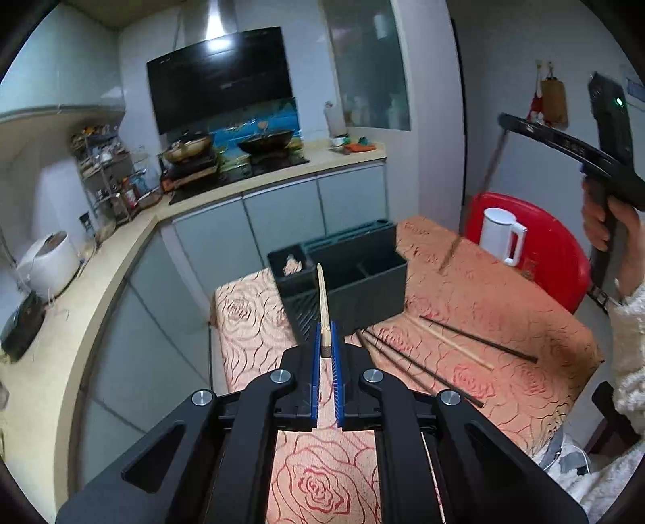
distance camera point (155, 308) 78.5 centimeters
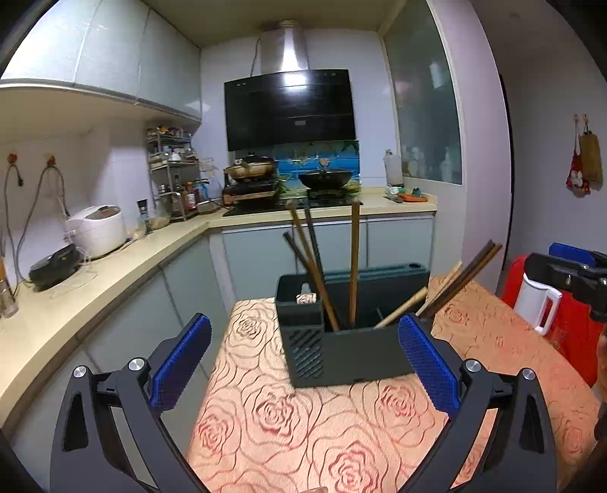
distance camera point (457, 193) 86.6 centimeters
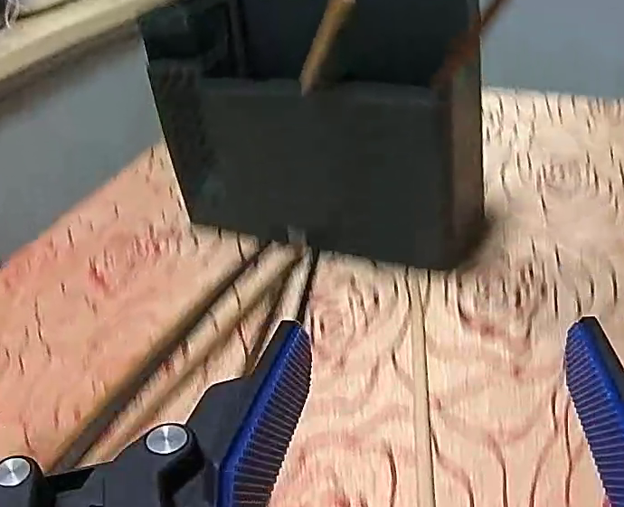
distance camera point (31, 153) 78.3 centimeters
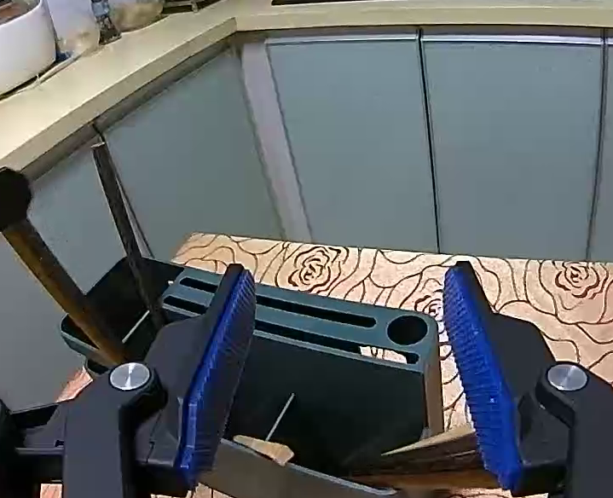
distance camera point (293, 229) 148.4 centimeters
